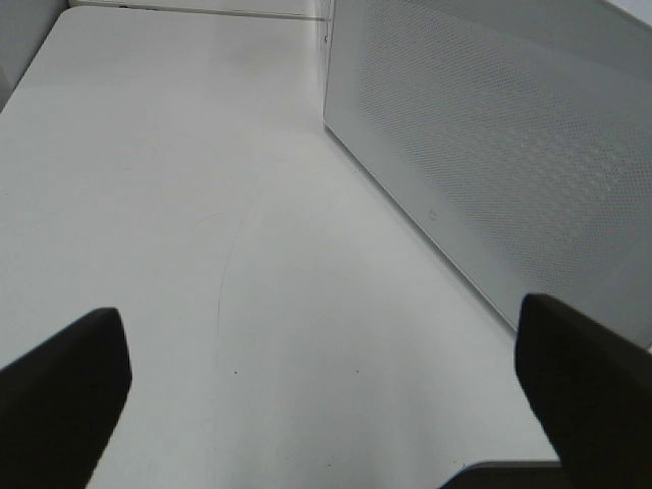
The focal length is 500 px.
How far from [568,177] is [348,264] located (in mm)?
194

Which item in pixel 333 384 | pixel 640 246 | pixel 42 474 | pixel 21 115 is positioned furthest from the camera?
pixel 21 115

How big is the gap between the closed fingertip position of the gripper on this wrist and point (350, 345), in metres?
0.272

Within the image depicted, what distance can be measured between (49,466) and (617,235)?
0.289 m

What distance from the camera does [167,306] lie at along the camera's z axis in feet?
1.311

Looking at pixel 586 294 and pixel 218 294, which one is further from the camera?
pixel 218 294

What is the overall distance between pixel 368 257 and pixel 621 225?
0.206 metres

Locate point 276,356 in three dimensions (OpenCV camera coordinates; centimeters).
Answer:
(-3.5, 10.0, 37.6)

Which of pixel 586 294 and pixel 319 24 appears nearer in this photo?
pixel 586 294

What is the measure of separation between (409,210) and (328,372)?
0.173 metres

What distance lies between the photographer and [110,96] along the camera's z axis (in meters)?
0.577

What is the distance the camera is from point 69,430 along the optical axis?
96 mm

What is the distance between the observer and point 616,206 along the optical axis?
0.909ft

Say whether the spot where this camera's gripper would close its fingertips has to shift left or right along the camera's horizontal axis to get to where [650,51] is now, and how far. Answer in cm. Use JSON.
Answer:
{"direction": "right", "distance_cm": 15.0}

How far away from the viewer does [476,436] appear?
34.4 cm

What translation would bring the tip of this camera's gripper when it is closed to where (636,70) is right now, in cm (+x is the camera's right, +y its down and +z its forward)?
(14.9, -10.4, 12.1)

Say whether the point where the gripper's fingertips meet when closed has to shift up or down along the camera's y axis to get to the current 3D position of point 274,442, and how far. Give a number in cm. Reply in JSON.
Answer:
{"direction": "down", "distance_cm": 11.4}

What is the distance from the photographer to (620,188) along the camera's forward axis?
272mm

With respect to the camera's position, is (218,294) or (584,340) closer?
(584,340)

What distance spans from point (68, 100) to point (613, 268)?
0.556m

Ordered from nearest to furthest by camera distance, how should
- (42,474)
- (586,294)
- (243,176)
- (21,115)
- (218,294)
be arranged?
(42,474) → (586,294) → (218,294) → (243,176) → (21,115)

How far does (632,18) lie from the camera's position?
0.233 m

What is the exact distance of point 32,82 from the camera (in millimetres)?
589

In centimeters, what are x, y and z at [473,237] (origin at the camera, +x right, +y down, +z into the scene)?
(11.7, 1.2, 39.7)

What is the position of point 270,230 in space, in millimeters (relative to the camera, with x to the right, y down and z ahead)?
(-49, 8, 456)

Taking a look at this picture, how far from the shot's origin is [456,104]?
35.8cm

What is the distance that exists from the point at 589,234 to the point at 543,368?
21.9 centimetres
